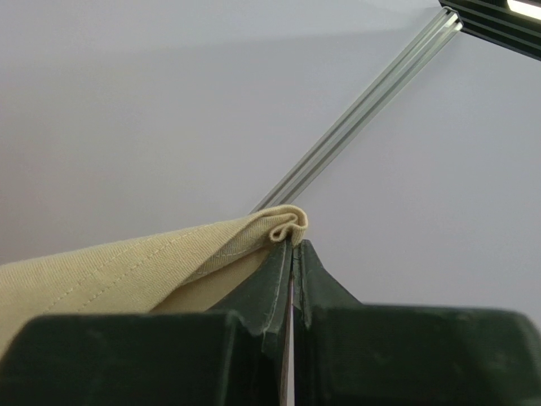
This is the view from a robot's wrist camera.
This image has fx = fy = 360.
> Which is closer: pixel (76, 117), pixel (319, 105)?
pixel (76, 117)
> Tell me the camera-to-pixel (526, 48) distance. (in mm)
471 millimetres
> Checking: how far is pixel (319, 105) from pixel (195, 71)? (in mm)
205 millimetres
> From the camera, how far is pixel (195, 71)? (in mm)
514 millimetres
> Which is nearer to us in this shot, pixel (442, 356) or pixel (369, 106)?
pixel (442, 356)
